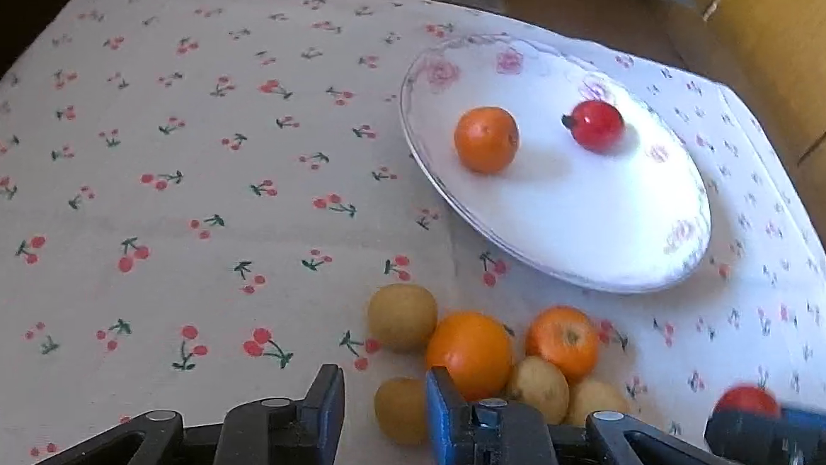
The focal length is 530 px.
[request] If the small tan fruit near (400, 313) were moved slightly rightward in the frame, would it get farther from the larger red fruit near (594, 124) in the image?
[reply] No.
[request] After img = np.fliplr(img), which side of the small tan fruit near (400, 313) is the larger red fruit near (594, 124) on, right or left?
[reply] Left.
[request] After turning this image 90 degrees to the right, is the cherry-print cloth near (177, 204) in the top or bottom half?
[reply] Top.
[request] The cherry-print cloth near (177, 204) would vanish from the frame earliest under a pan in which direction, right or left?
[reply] Right.
